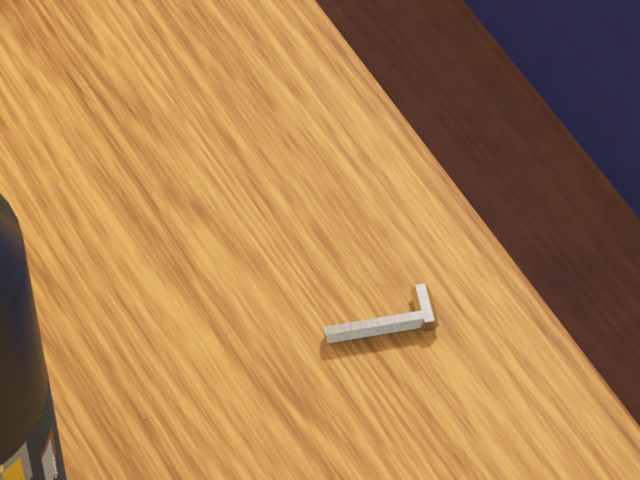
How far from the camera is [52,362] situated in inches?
44.61

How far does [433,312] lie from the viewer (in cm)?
113.8

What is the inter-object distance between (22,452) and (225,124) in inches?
12.46

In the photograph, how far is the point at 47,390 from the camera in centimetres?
93.9

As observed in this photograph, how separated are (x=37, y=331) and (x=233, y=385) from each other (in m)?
0.22

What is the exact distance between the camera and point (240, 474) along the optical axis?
1098 millimetres

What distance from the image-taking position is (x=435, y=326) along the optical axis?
1.14 meters

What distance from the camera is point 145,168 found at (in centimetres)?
119.6

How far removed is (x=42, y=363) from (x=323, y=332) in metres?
0.23

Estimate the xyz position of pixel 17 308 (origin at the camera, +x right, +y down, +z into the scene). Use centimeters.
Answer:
(-10.0, 2.3, 87.6)

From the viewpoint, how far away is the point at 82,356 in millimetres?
1135

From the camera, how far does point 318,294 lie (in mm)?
1152

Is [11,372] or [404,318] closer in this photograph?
[11,372]

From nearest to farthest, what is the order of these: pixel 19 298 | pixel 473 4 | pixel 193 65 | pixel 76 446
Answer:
pixel 19 298, pixel 76 446, pixel 193 65, pixel 473 4

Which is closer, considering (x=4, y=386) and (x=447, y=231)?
(x=4, y=386)

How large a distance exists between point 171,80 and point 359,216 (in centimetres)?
11.8

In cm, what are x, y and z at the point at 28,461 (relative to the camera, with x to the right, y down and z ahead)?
(-10.3, 7.8, 93.5)

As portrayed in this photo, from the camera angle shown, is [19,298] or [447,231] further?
[447,231]

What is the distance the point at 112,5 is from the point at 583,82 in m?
0.72

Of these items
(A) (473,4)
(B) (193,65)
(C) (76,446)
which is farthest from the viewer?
(A) (473,4)

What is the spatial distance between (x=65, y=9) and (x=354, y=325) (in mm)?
233

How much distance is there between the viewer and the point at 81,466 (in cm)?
110.2

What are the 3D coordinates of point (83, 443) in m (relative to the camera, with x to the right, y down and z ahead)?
(-0.099, 0.085, 1.108)
